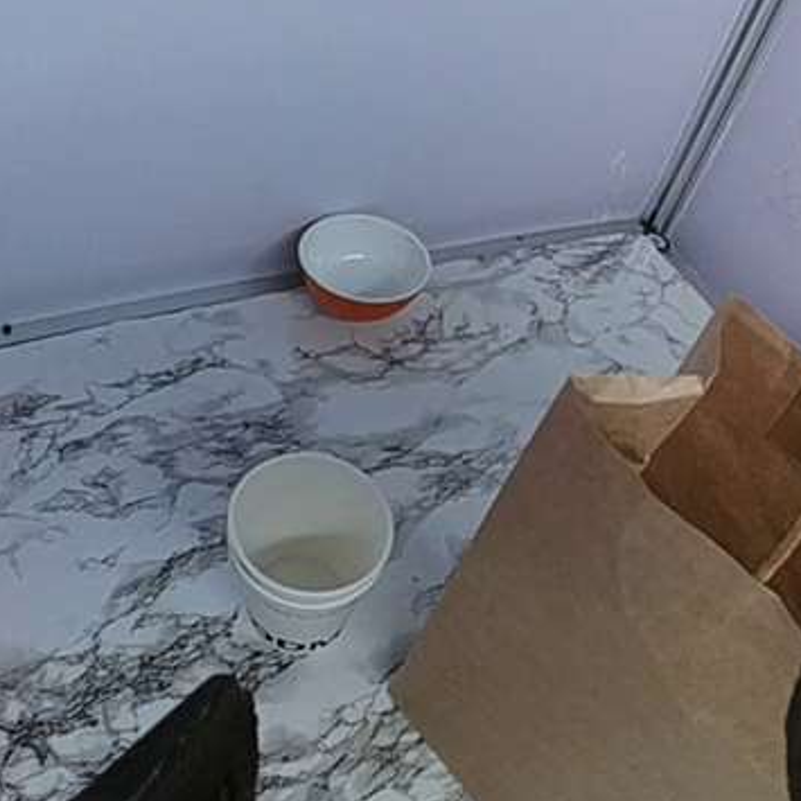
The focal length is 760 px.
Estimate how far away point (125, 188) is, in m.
0.55
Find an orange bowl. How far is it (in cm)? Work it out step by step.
Pixel: (366, 265)
Endpoints: (303, 268), (429, 268)
Apparent size = 429 − 303 = 126 px
Physical size ≈ 11.2 cm
Depth = focal length × physical size ÷ apparent size = 760 × 11.2 ÷ 126 = 67.6 cm
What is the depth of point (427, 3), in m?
0.58
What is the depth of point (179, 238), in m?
0.61
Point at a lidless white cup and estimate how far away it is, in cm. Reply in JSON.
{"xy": [310, 520], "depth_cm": 42.4}
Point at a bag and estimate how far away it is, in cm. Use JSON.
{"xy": [601, 671], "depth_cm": 27.1}
